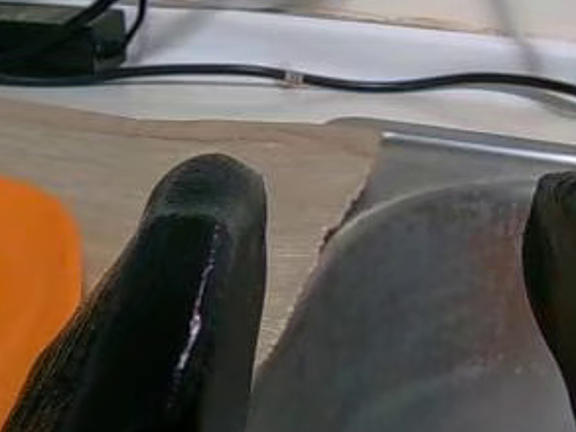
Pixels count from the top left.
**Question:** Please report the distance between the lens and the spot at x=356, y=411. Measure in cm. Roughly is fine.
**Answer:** 32 centimetres

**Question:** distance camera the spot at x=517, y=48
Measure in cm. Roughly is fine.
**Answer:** 42 centimetres

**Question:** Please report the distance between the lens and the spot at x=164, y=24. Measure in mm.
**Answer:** 466 millimetres

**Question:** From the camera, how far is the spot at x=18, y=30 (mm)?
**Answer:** 433 millimetres

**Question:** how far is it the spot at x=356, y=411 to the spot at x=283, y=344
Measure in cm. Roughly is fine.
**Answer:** 12 centimetres

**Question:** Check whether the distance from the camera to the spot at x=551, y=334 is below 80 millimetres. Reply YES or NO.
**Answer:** NO

